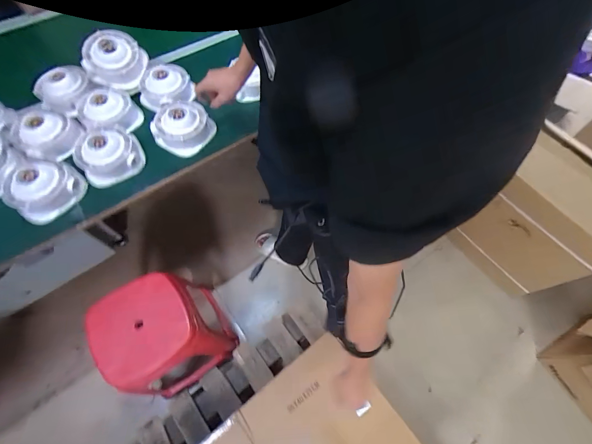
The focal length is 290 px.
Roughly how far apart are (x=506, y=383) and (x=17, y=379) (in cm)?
186.6

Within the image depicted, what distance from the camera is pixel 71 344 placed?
1.099 m

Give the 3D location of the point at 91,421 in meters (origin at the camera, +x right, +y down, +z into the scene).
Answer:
(-0.733, 0.716, 1.042)

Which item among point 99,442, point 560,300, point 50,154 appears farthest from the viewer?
point 560,300

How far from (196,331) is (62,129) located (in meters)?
0.641

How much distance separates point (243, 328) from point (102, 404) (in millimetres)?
553

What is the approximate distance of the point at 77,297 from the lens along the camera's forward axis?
1.166m

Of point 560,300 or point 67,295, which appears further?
point 560,300

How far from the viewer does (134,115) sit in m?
0.757

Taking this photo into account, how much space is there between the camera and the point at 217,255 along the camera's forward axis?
1.421m

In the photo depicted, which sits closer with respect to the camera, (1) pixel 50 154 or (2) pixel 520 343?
(1) pixel 50 154

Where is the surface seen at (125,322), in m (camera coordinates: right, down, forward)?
(-0.479, 0.284, 0.818)

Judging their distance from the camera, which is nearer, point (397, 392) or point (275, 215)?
point (397, 392)

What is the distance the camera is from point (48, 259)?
932mm

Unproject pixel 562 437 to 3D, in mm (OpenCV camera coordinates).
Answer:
(1038, 840, 1099)

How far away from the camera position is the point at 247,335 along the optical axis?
1201 mm

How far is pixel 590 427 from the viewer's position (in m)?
1.127

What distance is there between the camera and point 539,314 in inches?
52.06

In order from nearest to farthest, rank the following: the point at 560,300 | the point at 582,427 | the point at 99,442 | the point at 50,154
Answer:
the point at 50,154
the point at 99,442
the point at 582,427
the point at 560,300

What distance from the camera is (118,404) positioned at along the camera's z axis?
104.3cm

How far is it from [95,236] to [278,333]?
832 millimetres

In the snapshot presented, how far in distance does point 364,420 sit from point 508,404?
64.4 centimetres

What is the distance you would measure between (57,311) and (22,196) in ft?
2.443
